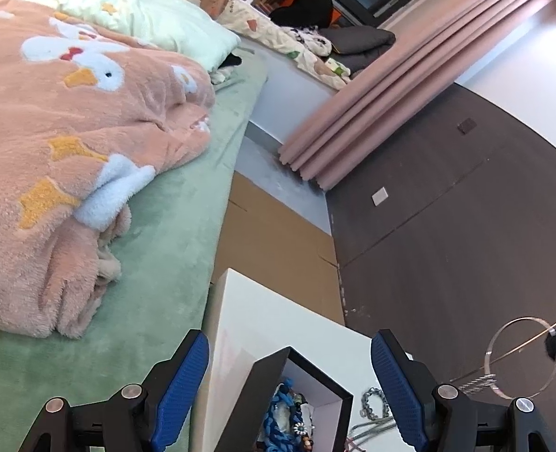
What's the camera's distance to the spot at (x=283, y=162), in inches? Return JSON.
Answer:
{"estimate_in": 66.3}
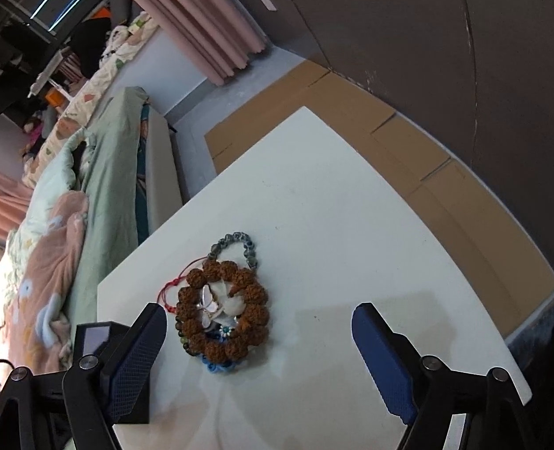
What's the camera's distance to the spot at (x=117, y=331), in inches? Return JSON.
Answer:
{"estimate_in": 9.4}
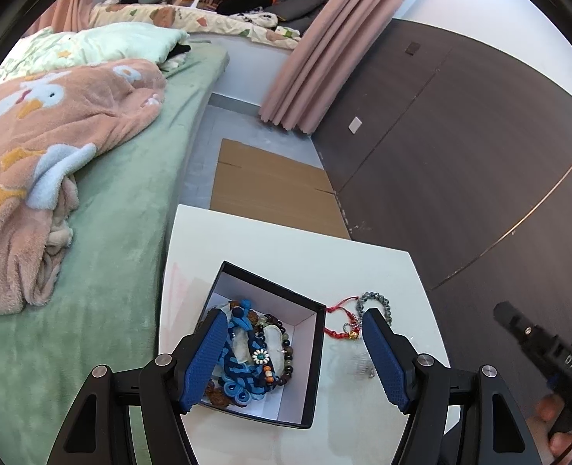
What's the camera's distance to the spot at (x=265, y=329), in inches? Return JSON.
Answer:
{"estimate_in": 8.1}
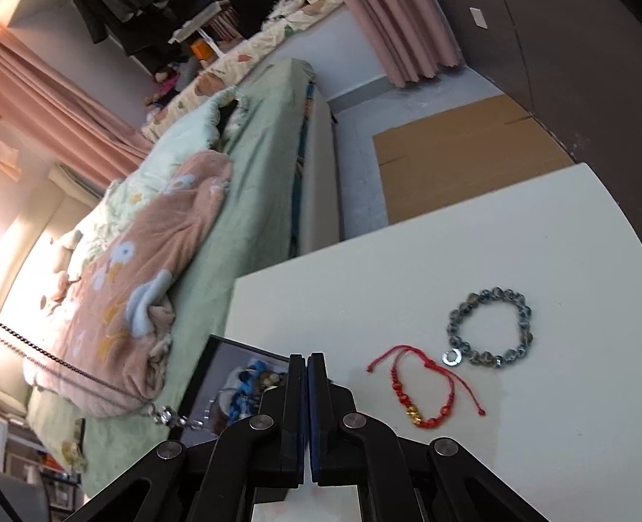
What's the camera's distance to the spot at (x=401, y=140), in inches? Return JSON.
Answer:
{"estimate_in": 44.1}
